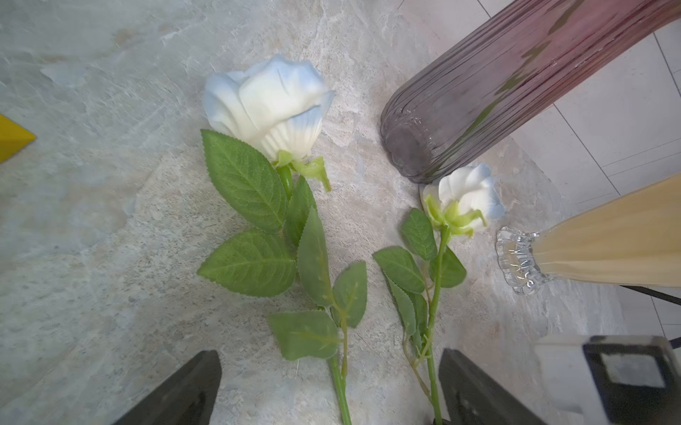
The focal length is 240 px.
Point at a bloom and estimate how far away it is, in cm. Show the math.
Location: (266, 105)
Opposite edges: (245, 142), (287, 60)
Apparent size = sqrt((287 - 245)^2 + (142 - 60)^2) = 92 px
Actual size: about 4.7 cm
Distance from the camera = focal length * actual size / apparent size = 240 * 4.7 / 92 = 12.3 cm
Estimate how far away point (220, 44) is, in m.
0.18
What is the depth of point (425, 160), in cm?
23.4
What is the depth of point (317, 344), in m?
0.14
